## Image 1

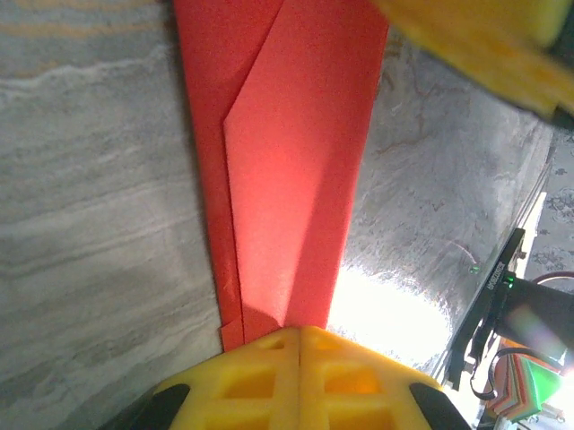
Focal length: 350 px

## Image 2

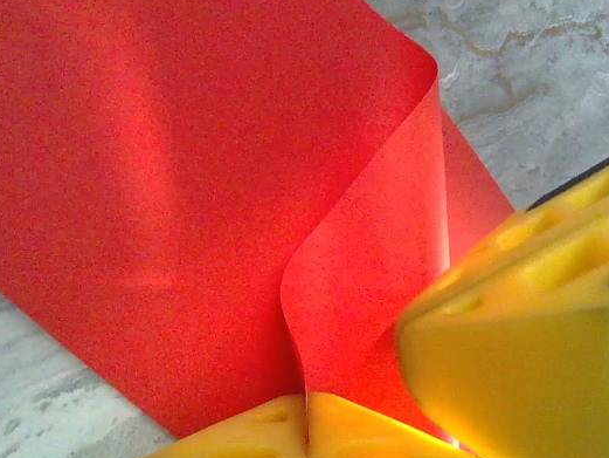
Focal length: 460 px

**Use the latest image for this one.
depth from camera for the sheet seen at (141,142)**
The depth is 8.5 centimetres.

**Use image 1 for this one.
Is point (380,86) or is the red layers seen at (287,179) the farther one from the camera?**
I'd go with point (380,86).

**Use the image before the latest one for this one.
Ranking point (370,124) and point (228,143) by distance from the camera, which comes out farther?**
Point (370,124), I'd say.

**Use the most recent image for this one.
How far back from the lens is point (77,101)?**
Roughly 8.1 centimetres from the viewpoint.

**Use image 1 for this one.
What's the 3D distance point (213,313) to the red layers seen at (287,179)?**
They're about 3.1 centimetres apart.

